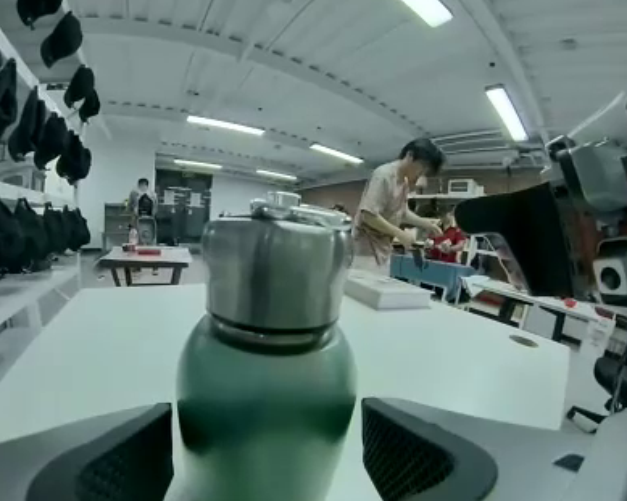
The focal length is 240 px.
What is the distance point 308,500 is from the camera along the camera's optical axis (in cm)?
5.8

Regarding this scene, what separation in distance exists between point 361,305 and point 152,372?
408 mm

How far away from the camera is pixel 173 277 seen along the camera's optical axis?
66.70 inches

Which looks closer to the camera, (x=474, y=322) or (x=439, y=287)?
(x=474, y=322)

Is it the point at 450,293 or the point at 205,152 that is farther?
the point at 205,152

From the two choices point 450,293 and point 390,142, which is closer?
point 450,293

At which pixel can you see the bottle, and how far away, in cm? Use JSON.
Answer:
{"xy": [268, 409], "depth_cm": 5.2}

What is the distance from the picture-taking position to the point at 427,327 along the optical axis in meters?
0.409

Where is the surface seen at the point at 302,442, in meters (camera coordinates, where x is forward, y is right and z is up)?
(0.055, -0.001, -0.052)

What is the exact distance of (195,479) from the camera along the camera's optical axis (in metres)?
0.056

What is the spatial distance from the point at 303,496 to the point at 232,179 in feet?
17.628

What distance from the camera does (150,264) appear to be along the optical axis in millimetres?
1450

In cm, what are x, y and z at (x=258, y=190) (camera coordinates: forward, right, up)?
(519.1, -116.2, 132.1)

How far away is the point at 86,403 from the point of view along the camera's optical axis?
0.378ft

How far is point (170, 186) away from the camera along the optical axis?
14.544ft

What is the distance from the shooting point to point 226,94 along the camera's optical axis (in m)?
3.151

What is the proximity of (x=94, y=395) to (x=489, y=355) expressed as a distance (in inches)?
19.12

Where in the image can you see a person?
(382, 197)

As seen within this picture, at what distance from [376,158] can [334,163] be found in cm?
92.7
